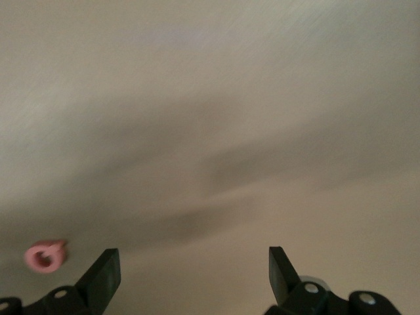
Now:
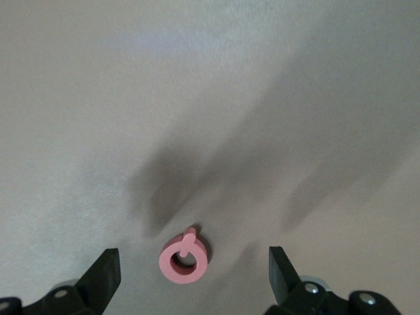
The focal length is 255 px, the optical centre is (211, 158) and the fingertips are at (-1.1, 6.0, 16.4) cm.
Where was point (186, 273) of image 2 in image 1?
[45, 266]
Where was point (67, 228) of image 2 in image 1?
out of view
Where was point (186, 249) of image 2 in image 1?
[50, 252]
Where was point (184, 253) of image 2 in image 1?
[47, 254]
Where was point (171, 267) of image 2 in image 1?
[34, 259]
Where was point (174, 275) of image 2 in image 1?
[33, 264]
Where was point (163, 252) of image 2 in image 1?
[30, 248]
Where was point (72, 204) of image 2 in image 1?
out of view
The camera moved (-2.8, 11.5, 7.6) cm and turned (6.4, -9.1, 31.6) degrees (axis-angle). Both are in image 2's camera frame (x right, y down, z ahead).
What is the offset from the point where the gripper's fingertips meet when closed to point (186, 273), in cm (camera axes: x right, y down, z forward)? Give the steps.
Same point in image 1: (45, 266)
Lens distortion: small
With the camera's turn undone = (45, 266) rotated by (-6.4, 9.1, -31.6) degrees = (173, 354)
Parallax in y = 354 - 273 = 81 px
Pixels from centre = 354 - 158 = 196 px
Depth = (focal length × move down - pixels from centre × move ahead) / parallax = (255 × 11.5 - 196 × 7.6) / 81 = (2932.5 - 1489.6) / 81 = 1442.9 / 81 = 17.8 cm
Right of the camera = (x - centre x) × depth / focal length = (186 - 211) × 17.8 / 255 = -1.7 cm
Down from the camera = (y - centre y) × depth / focal length = (273 - 158) × 17.8 / 255 = 8.0 cm
From the fingertips = (right, down, depth) - fingertips = (-1.7, 8.0, 17.8) - (-1.1, 6.0, 16.4) = (-0.6, 2.0, 1.4) cm
Is that point where the fingertips would close? no
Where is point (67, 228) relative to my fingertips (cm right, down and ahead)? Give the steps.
Same point in image 1: out of view, so can't triangulate
Estimated depth ≈ 17.4 cm
Right of the camera ≈ -10.0 cm
Down from the camera ≈ 4.8 cm
From the fingertips = (right, down, depth) - fingertips = (-10.0, 4.8, 17.4) - (-1.1, 6.0, 16.4) = (-8.9, -1.2, 1.0) cm
Is that point where the fingertips would close? no
